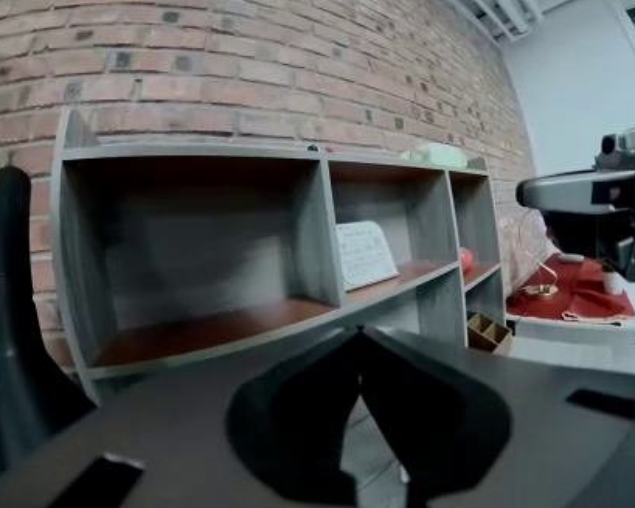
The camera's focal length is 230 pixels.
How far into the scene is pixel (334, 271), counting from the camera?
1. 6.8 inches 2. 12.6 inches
2. 12.6 inches
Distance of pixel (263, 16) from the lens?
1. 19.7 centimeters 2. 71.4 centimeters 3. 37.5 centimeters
3. 37.5 centimeters
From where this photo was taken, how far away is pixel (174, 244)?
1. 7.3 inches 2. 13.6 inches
2. 13.6 inches
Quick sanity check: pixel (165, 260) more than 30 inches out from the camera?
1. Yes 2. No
2. No
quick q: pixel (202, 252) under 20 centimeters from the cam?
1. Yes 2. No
2. No
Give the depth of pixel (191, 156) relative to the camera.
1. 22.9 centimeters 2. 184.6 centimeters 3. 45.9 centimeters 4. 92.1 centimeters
1. 22.9 centimeters
